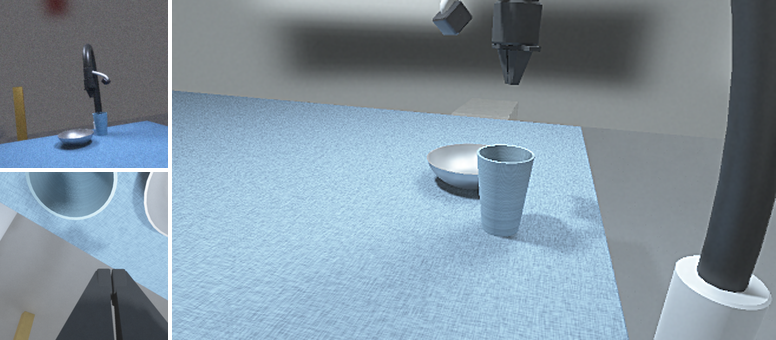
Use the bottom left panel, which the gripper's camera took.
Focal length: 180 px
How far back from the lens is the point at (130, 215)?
about 30.2 cm

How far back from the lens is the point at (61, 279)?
about 190.2 cm

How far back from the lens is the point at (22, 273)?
about 186.5 cm

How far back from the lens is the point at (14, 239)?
about 153.8 cm

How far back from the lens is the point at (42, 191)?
about 17.6 cm

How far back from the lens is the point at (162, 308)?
about 220.7 cm

